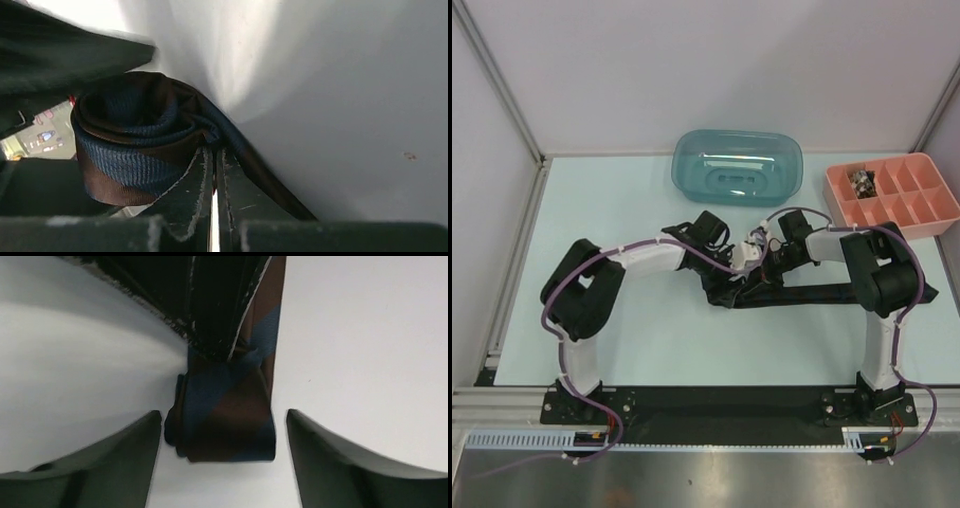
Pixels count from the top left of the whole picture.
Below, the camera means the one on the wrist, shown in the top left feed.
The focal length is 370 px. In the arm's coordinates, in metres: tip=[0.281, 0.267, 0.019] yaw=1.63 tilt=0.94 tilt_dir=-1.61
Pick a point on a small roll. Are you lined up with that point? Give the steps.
Small roll: at (126, 137)
Where the gripper would land if lowered vertically: (216, 152)
Gap right in the picture ≈ -0.018 m
Gap up in the picture ≈ 0.013 m
Picture right, in the arm's axes = (cos(yaw), sin(yaw)) = (cos(1.63), sin(1.63)) = (-0.059, 0.998)
Picture up, in the arm's axes = (-sin(yaw), cos(yaw)) = (-0.998, -0.059)
Move = gap right × picture right + gap up × picture up = -0.018 × (-0.059, 0.998) + 0.013 × (-0.998, -0.059) = (-0.012, -0.019) m
New position = tip + move = (0.281, 0.267) + (-0.012, -0.019) = (0.269, 0.248) m
Distance to move = √((-0.012)² + (-0.019)²) = 0.022 m
Lined up (within 0.02 m)? 0.022 ≥ 0.02, so no
